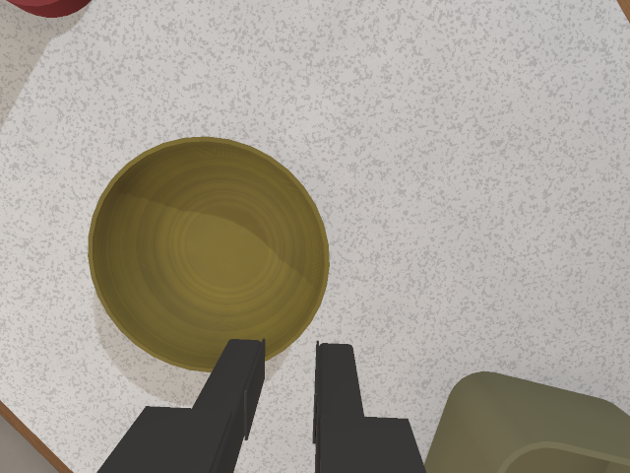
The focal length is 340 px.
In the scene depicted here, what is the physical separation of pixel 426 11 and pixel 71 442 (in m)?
0.469

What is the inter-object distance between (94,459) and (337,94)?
1.262 ft

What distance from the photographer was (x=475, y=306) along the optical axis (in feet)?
0.955

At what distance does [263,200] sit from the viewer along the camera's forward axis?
0.268 metres

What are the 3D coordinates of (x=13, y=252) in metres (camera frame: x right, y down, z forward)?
(-0.248, 0.013, 0.283)

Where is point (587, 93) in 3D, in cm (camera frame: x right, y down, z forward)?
(20.8, -10.9, 26.3)

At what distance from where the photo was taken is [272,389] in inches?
11.95

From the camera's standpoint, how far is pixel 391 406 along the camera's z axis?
30.6 centimetres

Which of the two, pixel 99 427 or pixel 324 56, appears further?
pixel 99 427

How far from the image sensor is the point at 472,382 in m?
0.291

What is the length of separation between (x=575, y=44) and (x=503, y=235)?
14.9 cm

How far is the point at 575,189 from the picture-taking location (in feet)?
0.902

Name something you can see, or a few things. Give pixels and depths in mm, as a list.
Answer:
- bowl (207, 251): 279 mm

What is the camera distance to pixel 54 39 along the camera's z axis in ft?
0.842

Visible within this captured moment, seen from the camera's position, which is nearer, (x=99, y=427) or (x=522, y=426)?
(x=522, y=426)

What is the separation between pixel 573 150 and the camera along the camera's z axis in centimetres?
27.0

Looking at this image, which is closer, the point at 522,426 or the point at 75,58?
the point at 522,426

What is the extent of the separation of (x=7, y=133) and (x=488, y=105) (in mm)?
373
